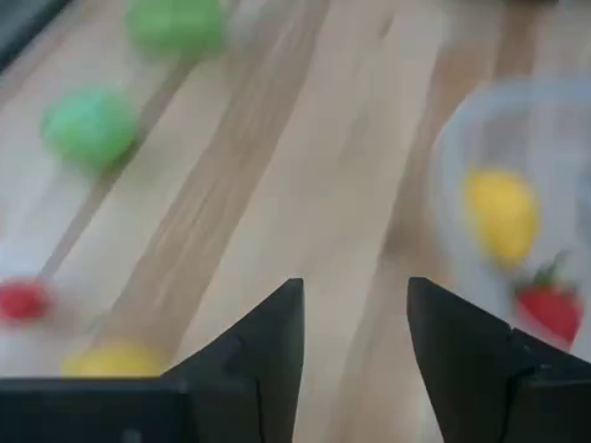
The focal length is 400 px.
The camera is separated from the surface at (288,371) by 79 mm.
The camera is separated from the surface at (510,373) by 56 mm.
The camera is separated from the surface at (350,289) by 224 mm.
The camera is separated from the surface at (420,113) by 283 mm.
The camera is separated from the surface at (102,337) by 222 mm.
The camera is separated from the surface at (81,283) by 239 mm.
